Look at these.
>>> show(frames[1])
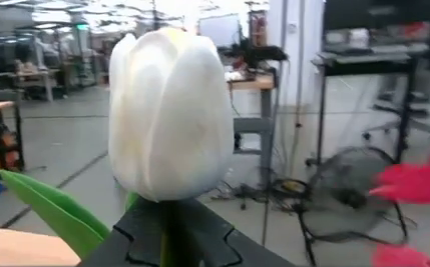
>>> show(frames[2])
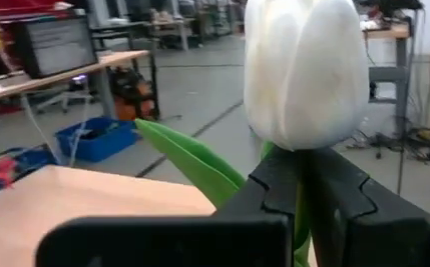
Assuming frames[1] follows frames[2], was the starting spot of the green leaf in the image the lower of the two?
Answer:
no
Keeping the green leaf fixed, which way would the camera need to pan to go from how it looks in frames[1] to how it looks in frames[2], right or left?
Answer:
left
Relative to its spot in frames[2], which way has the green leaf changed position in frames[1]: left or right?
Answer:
left
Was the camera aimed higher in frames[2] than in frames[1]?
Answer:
no
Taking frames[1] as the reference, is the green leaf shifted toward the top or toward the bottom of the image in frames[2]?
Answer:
toward the top
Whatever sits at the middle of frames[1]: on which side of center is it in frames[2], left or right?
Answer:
right
